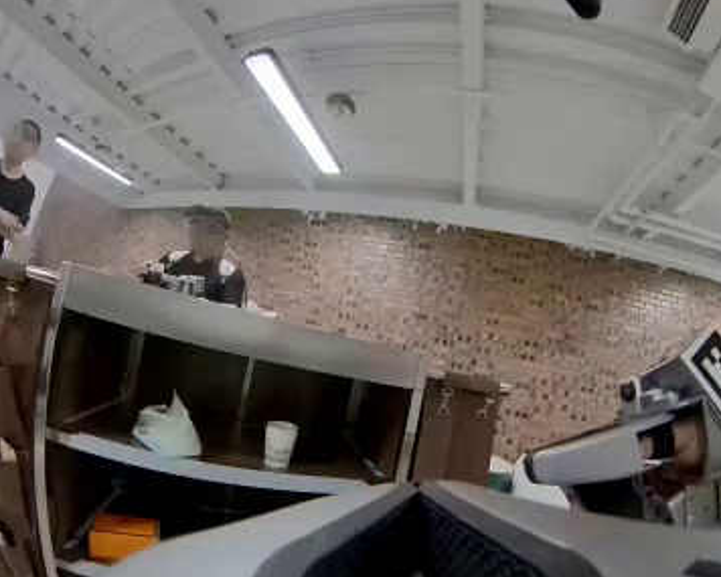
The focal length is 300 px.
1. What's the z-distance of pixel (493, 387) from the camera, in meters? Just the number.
0.69
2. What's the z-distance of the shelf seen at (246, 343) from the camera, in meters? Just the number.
0.53
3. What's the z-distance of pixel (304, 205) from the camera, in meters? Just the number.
3.20
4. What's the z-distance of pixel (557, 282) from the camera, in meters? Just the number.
2.38
